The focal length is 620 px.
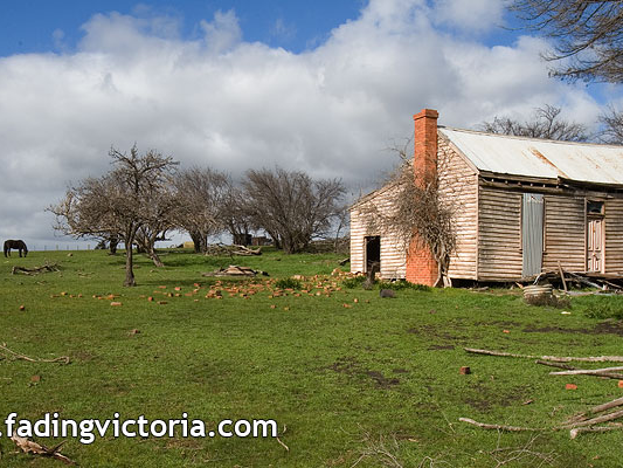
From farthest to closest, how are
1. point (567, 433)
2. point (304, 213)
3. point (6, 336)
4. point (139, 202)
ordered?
point (304, 213), point (139, 202), point (6, 336), point (567, 433)

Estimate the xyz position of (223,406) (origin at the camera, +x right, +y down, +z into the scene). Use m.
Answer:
(-0.82, 1.63, 5.94)

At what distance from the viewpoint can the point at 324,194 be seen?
48.0 metres

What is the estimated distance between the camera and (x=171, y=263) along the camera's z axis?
1422 inches

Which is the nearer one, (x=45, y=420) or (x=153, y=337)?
(x=45, y=420)

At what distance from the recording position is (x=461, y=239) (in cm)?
2087

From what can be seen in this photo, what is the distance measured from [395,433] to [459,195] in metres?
16.7

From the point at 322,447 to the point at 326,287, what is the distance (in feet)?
50.0

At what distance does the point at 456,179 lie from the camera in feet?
69.2

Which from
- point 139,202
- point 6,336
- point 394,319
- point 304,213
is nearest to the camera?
point 6,336

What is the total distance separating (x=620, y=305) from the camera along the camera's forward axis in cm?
1442

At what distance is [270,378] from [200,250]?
137ft

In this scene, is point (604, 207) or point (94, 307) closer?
point (94, 307)

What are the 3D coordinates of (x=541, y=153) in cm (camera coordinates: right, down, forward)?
(918, -320, 2401)

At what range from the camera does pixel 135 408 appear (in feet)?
19.3

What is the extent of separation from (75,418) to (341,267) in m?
24.6

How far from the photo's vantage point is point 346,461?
4.47m

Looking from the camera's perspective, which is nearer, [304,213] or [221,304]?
[221,304]

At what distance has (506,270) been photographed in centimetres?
2065

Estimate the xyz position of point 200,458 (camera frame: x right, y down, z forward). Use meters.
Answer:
(-0.81, 1.65, 4.64)

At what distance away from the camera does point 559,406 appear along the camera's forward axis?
18.9ft

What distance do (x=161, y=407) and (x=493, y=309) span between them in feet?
33.3

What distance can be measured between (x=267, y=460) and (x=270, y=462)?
57mm
